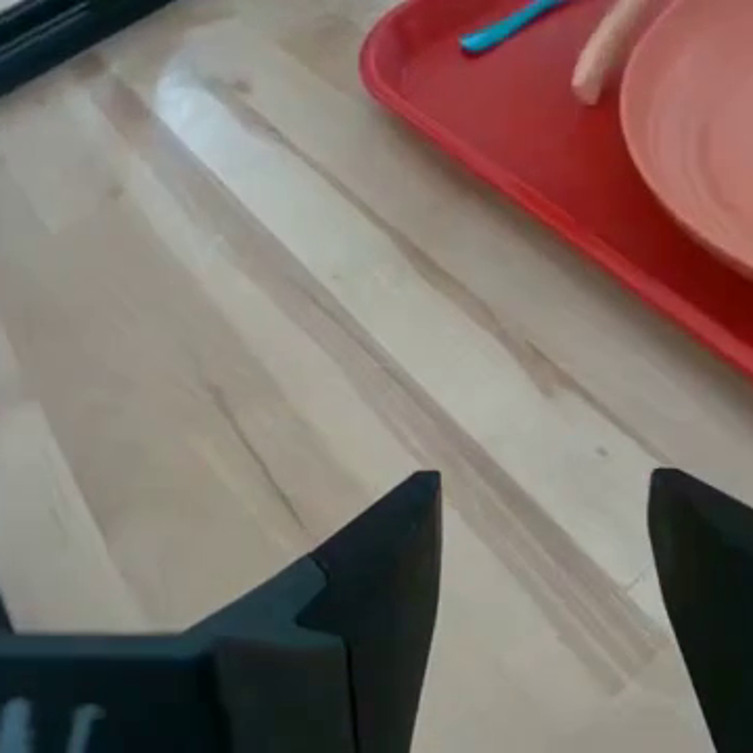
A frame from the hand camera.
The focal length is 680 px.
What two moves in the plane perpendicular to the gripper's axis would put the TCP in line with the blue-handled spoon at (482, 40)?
left: 0.9 centimeters, then up: 10.5 centimeters
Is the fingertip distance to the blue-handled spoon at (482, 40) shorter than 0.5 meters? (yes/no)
yes
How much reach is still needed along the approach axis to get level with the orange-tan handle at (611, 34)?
31.1 centimeters
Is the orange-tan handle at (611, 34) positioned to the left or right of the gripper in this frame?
right
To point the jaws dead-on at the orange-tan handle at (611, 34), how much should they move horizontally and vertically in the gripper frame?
right: 6.1 centimeters, then up: 10.3 centimeters
